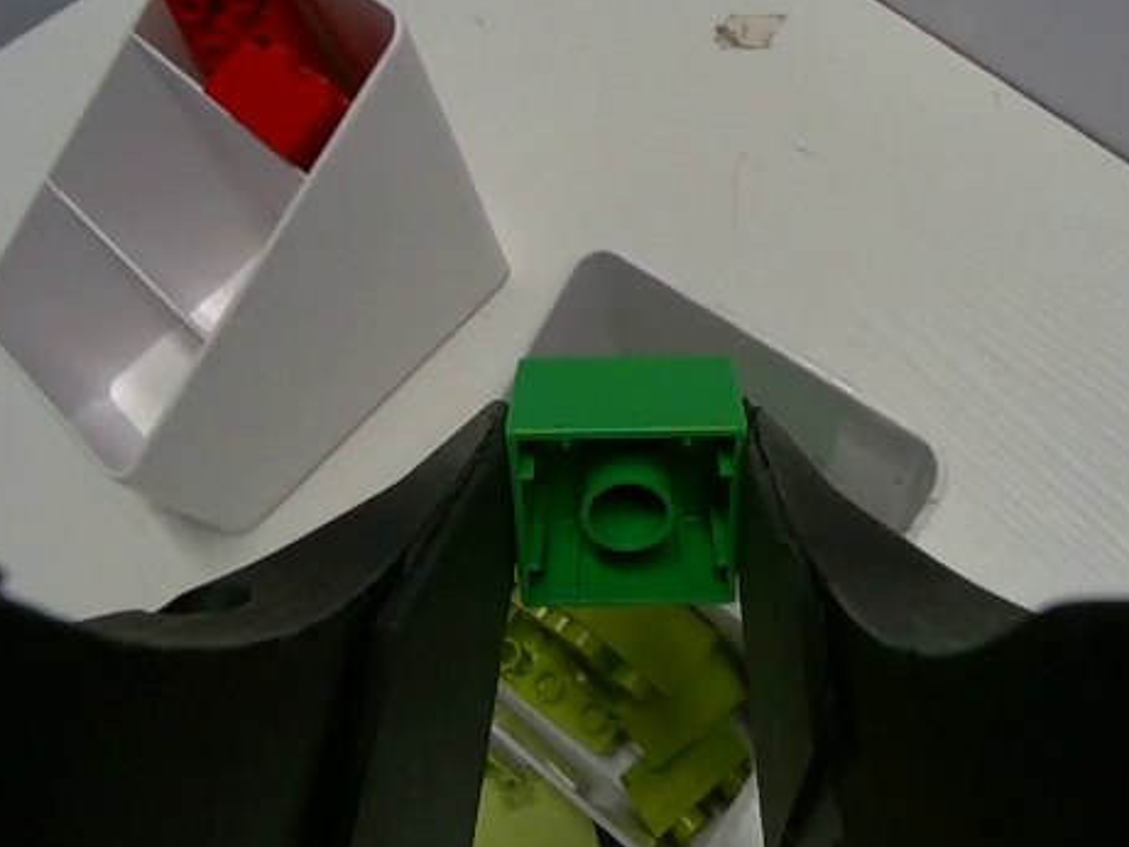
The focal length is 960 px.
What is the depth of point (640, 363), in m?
0.143
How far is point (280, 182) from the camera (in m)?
0.303
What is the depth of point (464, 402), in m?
0.354
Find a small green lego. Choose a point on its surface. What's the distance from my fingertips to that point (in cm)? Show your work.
Where the fingertips would meet: at (631, 430), depth ≈ 14.9 cm
Small green lego: at (625, 444), depth ≈ 13.7 cm
Ahead = object depth - fingertip depth = 13.7 - 14.9 = -1.2 cm
Right of the fingertips ≈ 0.0 cm
Down from the fingertips ≈ 0.1 cm
Distance = sqrt(ahead^2 + right^2 + down^2) = sqrt((-1.2)^2 + 0.0^2 + 0.1^2) = 1.2 cm
